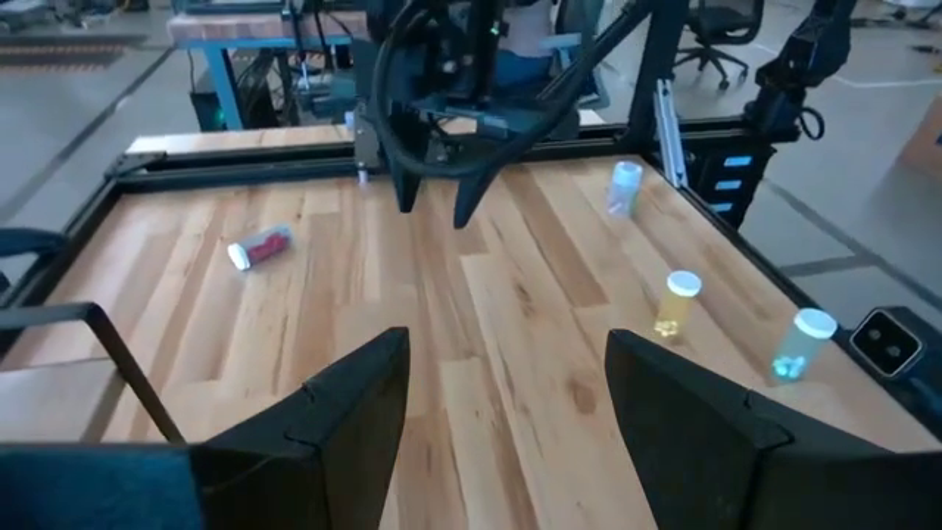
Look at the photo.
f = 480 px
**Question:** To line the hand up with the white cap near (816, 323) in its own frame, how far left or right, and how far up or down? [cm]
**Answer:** right 25.6 cm, down 11.0 cm

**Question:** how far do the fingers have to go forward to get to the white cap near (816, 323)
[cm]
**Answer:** approx. 23.6 cm

